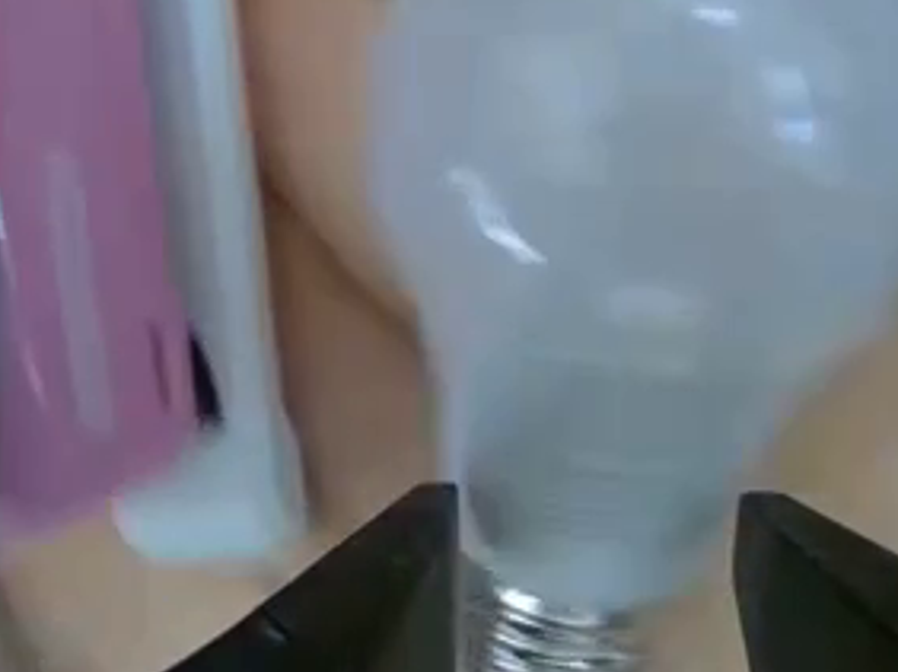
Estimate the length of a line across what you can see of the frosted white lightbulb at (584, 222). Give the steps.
Actual size ≈ 6.6 cm
Edges: (371, 76), (815, 381)
Size in pixels = √((815 − 371)² + (381 − 76)²) = 539 px
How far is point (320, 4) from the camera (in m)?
0.141
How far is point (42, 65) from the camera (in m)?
0.109
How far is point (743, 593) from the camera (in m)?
0.100
